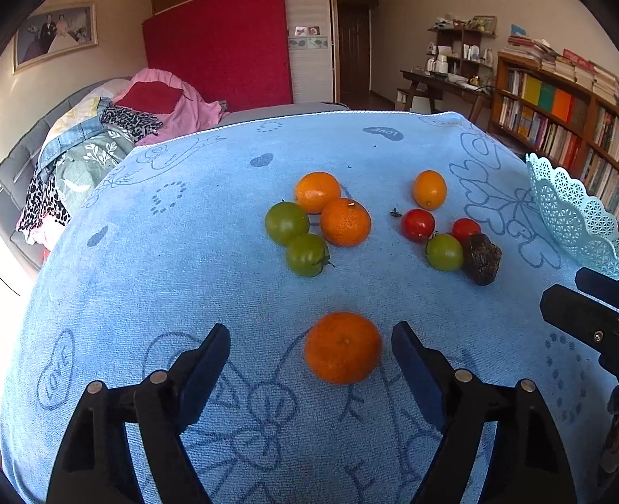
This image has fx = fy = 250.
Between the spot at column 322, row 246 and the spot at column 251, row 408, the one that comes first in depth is the spot at column 251, row 408.
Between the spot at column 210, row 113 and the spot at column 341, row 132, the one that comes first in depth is the spot at column 341, row 132.
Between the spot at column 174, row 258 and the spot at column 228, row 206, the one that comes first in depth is the spot at column 174, row 258.
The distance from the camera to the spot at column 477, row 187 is 9.9 inches.
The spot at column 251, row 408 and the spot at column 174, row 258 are 5.4 inches apart.
